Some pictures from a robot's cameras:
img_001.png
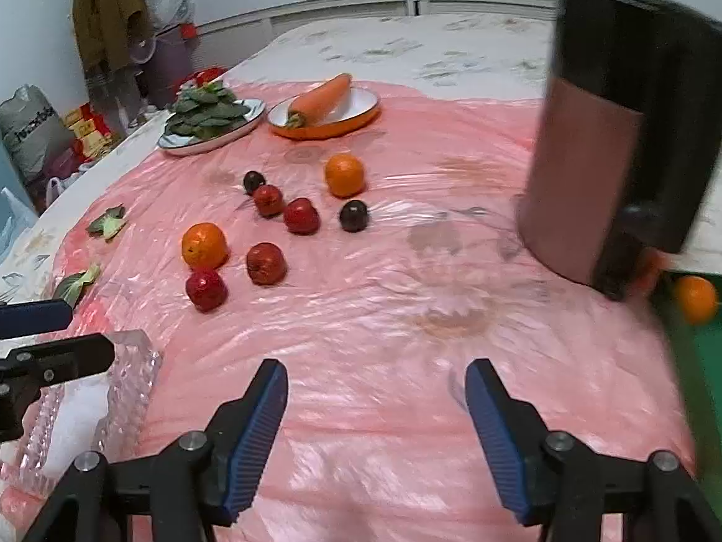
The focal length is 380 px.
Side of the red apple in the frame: left.
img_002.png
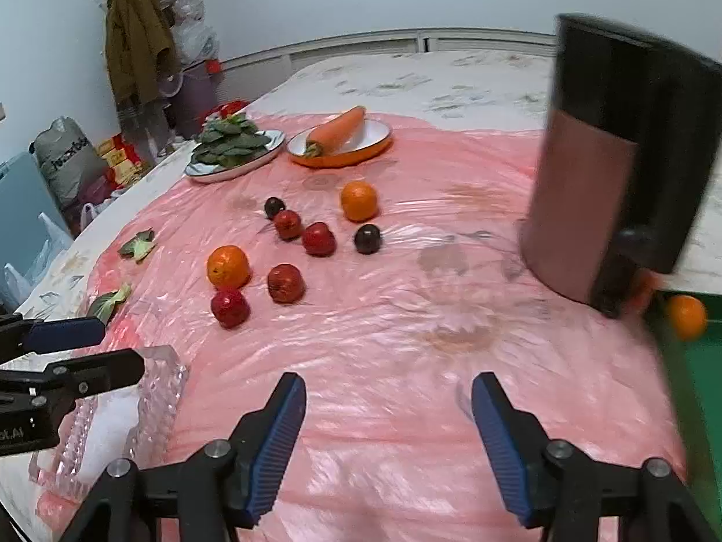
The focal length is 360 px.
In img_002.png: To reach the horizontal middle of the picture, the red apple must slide right.
